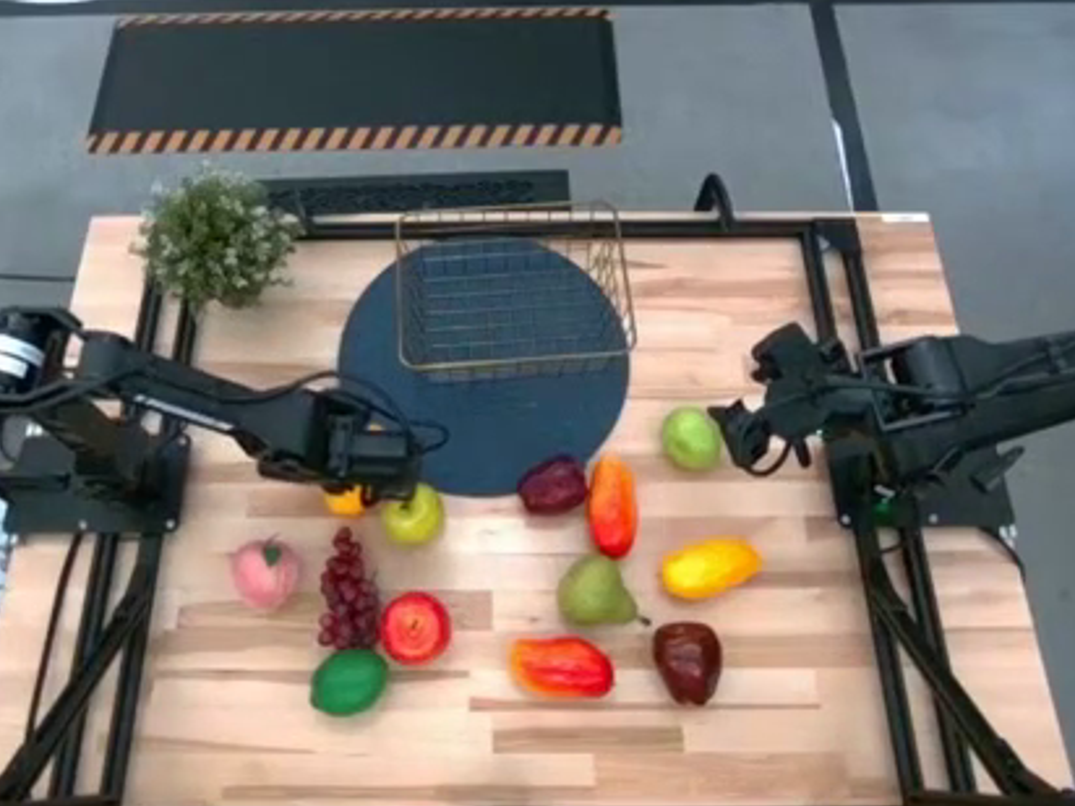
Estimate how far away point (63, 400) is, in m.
0.68
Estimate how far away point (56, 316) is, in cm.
68.8
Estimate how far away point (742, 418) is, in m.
0.82
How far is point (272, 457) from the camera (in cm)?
77.8
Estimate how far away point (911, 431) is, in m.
0.71
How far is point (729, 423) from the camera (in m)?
0.82
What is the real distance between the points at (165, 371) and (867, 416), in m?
0.61
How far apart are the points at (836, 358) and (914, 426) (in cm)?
17.9
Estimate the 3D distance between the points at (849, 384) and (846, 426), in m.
0.04
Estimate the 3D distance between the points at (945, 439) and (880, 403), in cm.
21.2
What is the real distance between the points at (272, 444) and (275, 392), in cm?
4.9
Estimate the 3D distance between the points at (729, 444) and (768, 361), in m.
0.09
